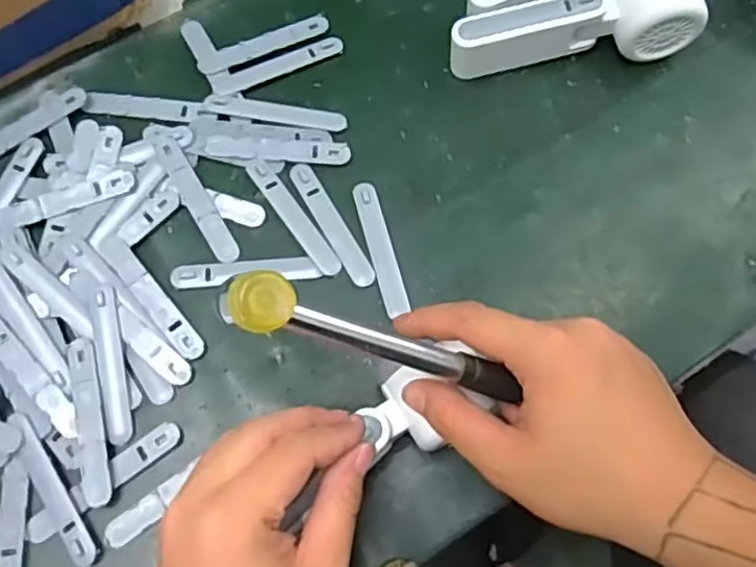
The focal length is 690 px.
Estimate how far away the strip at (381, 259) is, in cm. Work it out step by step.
Edges: (360, 182), (399, 315)
Actual size ≈ 8.7 cm
Size in pixels = √((399 - 360)² + (315 - 182)²) = 139 px
Distance = focal length × actual size / size in pixels = 690 × 8.7 / 139 = 43.2 cm
